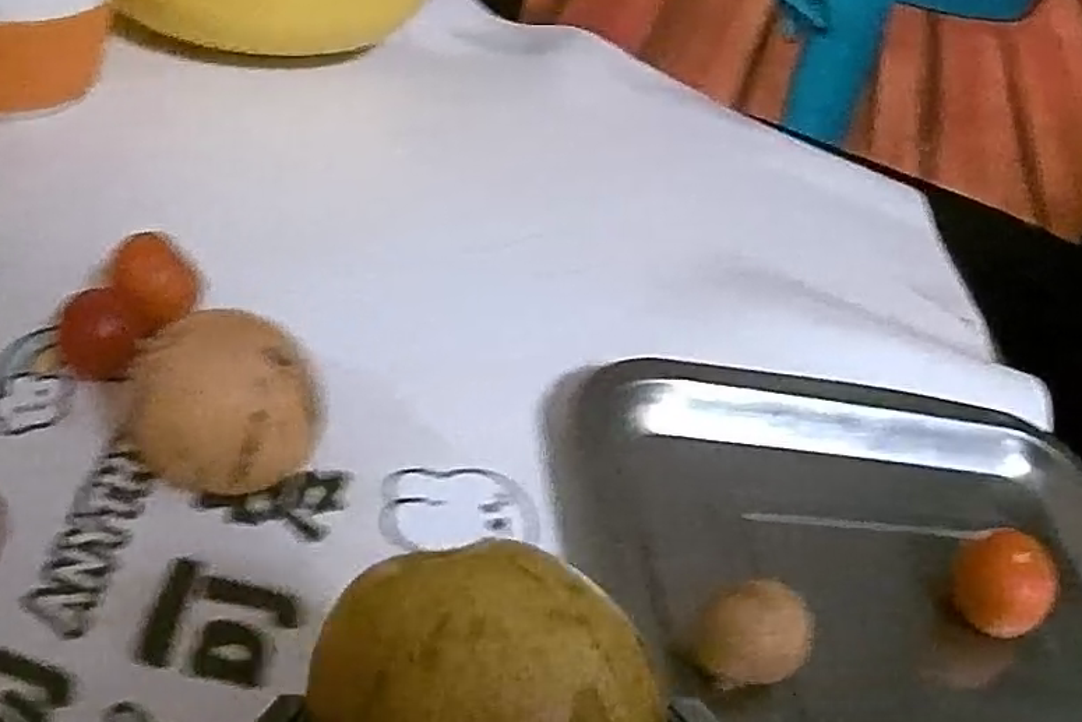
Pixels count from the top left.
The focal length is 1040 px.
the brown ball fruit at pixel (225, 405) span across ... 5 centimetres
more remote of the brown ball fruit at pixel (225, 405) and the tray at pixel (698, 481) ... the tray
